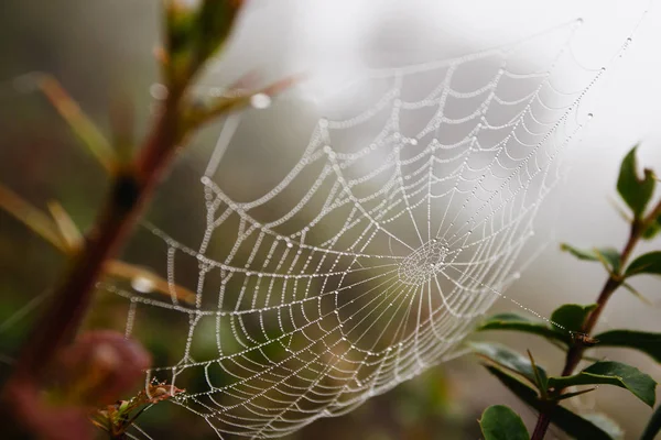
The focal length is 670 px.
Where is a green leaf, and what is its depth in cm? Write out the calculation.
Position in the image: (613, 378)
Edges: (549, 377), (656, 384)
Apparent size = sqrt((656 - 549)^2 + (384 - 377)^2) = 107 px
Physical size ≈ 2.4 cm
Distance from the camera = focal length * physical size / apparent size = 670 * 2.4 / 107 = 15.0 cm
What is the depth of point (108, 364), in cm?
11.4
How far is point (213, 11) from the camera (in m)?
0.11
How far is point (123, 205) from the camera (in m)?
0.11
